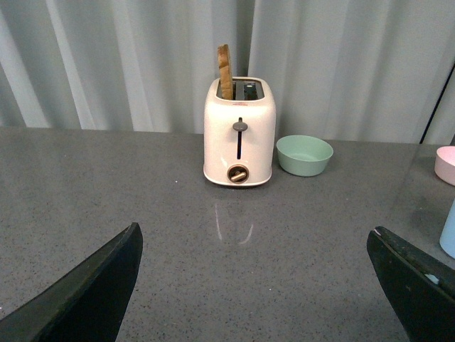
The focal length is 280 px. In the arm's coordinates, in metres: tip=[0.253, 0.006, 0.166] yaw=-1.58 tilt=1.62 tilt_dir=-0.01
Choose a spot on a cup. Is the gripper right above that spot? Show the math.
Cup: pixel (448, 236)
Spot straight below the gripper: below the picture
Error right in the picture ~ 0.323 m
Error up in the picture ~ 0.245 m
Picture right, in the arm's axes = (cos(yaw), sin(yaw)) = (cos(-1.58), sin(-1.58)) = (-0.009, -1.000)
Picture up, in the arm's axes = (-sin(yaw), cos(yaw)) = (1.000, -0.009)
Move = error right * picture right + error up * picture up = 0.323 * (-0.009, -1.000) + 0.245 * (1.000, -0.009) = (0.242, -0.325) m
Goal = tip + move = (0.253, 0.006) + (0.242, -0.325) = (0.495, -0.319) m
Length of the move = sqrt(0.242**2 + (-0.325)**2) = 0.405 m
Lined up (within 0.02 m)? 0.405 >= 0.02, so no
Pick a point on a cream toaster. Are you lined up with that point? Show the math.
Cream toaster: pixel (239, 125)
Spot straight below the gripper: below the picture
Error right in the picture ~ 0.013 m
Error up in the picture ~ 0.358 m
Picture right, in the arm's axes = (cos(yaw), sin(yaw)) = (cos(-1.58), sin(-1.58)) = (-0.009, -1.000)
Picture up, in the arm's axes = (-sin(yaw), cos(yaw)) = (1.000, -0.009)
Move = error right * picture right + error up * picture up = 0.013 * (-0.009, -1.000) + 0.358 * (1.000, -0.009) = (0.358, -0.016) m
Goal = tip + move = (0.253, 0.006) + (0.358, -0.016) = (0.611, -0.010) m
Length of the move = sqrt(0.358**2 + (-0.016)**2) = 0.358 m
Lined up (within 0.02 m)? 0.358 >= 0.02, so no
